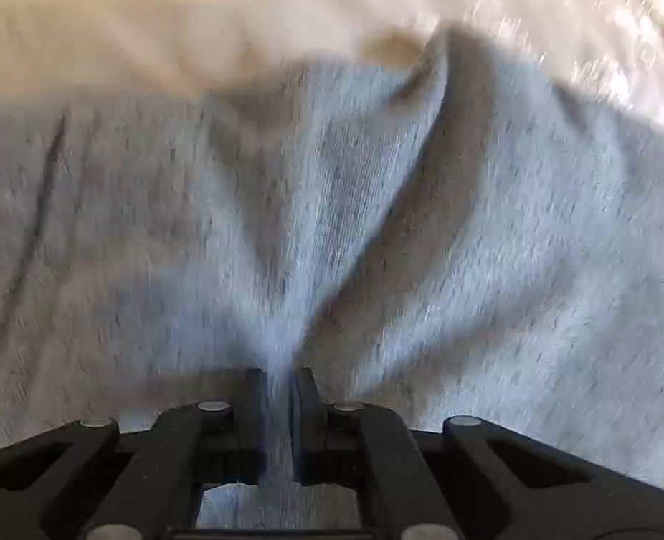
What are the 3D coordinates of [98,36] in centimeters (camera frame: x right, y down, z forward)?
(-11.9, -12.1, 23.8)

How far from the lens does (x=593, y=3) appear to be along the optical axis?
1.196ft

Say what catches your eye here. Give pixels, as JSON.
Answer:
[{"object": "grey pants", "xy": [140, 248]}]

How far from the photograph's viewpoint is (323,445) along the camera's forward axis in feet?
0.33

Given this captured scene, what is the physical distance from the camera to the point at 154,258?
164 millimetres

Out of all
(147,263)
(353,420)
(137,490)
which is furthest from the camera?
(147,263)

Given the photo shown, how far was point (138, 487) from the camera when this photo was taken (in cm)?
7.1

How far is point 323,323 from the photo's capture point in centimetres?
18.4

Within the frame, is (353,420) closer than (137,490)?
No

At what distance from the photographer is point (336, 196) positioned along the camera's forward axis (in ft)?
0.62

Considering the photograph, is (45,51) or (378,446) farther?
(45,51)

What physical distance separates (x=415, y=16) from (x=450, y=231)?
16.9 cm

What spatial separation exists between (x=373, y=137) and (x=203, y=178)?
6.6 cm

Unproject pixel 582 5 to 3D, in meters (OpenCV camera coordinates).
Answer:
(0.207, -0.209, 0.358)

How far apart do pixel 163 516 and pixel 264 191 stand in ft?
0.43

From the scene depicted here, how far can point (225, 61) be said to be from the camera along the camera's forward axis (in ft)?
0.82

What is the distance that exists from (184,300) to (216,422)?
2.56 inches

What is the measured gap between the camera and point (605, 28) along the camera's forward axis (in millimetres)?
354
